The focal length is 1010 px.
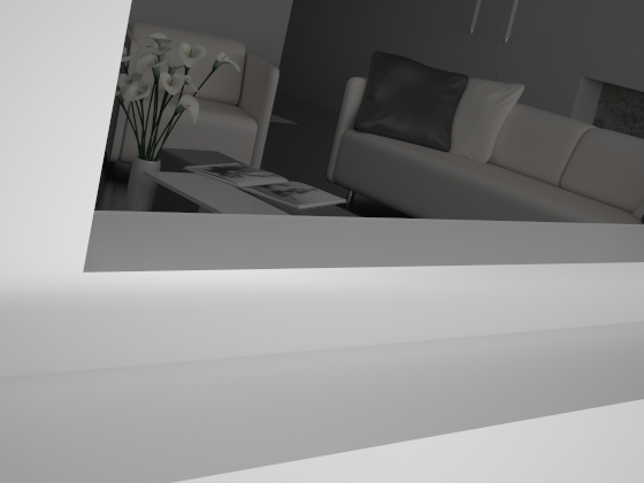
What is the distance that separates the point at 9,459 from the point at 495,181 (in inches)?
177

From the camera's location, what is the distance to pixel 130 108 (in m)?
4.88

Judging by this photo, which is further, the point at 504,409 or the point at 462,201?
the point at 462,201

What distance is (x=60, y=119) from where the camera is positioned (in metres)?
0.52

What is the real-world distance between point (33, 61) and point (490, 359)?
1.36 ft

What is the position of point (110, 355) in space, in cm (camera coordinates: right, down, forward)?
(-12, 7, 59)

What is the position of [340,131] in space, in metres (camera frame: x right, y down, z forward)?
(0.10, -0.61, 5.57)

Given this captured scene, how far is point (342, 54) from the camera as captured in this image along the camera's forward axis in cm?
926

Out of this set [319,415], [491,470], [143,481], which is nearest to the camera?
[143,481]

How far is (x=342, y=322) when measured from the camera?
0.71m

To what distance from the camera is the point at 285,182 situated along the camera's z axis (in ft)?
13.1

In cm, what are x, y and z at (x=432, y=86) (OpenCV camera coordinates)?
(61, -85, 555)

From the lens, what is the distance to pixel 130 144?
4924mm

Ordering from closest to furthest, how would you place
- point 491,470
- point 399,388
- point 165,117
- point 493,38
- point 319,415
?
1. point 319,415
2. point 399,388
3. point 491,470
4. point 165,117
5. point 493,38

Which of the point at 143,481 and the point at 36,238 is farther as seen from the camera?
the point at 36,238

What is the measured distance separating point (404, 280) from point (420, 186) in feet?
14.6

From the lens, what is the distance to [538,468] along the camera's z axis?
1543mm

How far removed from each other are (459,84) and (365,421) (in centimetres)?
514

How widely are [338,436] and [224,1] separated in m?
6.92

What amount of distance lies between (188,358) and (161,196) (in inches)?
142

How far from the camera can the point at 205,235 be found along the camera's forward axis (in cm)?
69

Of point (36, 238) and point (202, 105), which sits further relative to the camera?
point (202, 105)

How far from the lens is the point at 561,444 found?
61.6 inches
